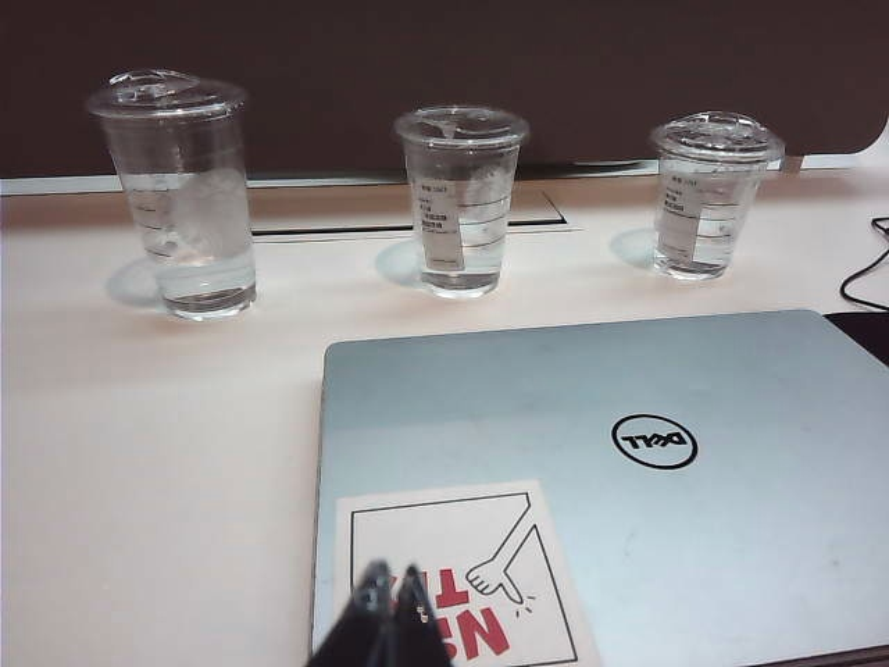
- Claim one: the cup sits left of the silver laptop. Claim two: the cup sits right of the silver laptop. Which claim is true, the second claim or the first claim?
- the first claim
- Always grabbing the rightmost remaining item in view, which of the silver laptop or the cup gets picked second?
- the cup
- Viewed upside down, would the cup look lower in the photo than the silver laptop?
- yes
